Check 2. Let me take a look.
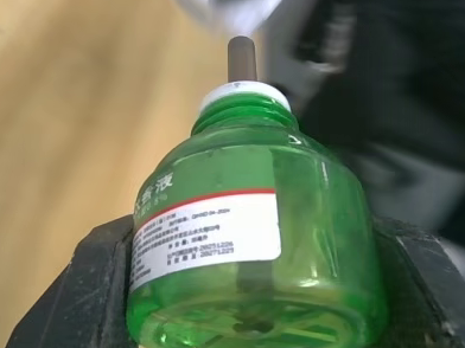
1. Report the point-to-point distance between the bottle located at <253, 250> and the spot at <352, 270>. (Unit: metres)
0.016m
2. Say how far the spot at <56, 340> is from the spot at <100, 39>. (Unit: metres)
0.415m
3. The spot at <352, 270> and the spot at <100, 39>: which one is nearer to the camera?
The spot at <352, 270>
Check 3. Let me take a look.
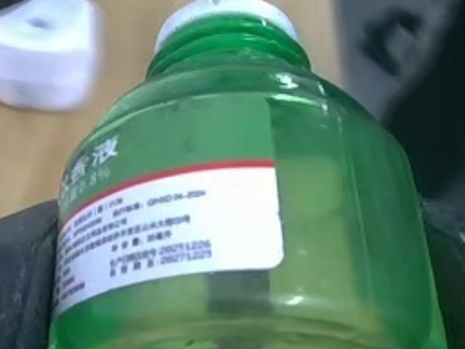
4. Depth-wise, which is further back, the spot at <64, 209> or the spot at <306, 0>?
The spot at <306, 0>
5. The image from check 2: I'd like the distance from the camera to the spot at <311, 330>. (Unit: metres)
0.073m
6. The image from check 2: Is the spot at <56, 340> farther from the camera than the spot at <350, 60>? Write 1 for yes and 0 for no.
0
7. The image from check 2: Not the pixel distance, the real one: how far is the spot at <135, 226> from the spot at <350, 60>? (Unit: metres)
0.912m
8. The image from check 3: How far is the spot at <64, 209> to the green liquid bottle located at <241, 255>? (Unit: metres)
0.024m
